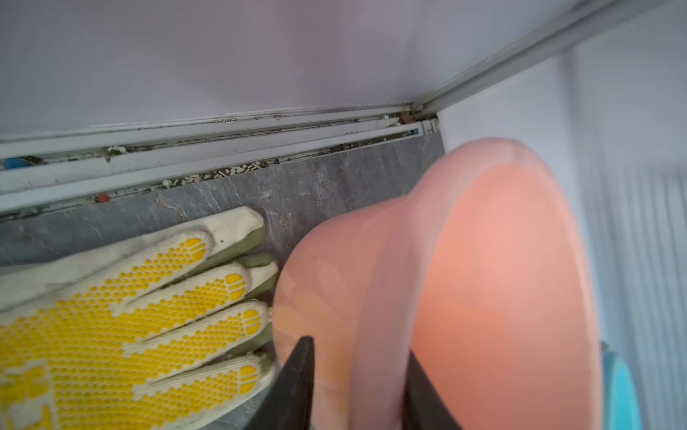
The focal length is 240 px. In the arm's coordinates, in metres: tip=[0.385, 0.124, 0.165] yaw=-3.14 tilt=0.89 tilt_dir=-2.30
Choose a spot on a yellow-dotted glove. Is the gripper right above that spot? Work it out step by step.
Yellow-dotted glove: pixel (108, 345)
Spot straight below the gripper: (246, 299)
Offset right in the image ~ -0.078 m
Offset up in the image ~ -0.016 m
Image right, in the arm's axes = (cos(yaw), sin(yaw)) = (cos(-3.14), sin(-3.14)) = (-1.000, -0.002)
Image up, in the arm's axes = (-sin(yaw), cos(yaw)) = (0.002, -1.000)
Move = offset right * image right + offset up * image up = -0.078 * (-1.000, -0.002) + (-0.016) * (0.002, -1.000) = (0.078, 0.016) m
Target = tip + move = (0.385, 0.124) + (0.078, 0.016) = (0.463, 0.140) m
Length of the move = sqrt(0.078**2 + 0.016**2) = 0.080 m
Lined up (within 0.02 m)? 0.080 >= 0.02, so no
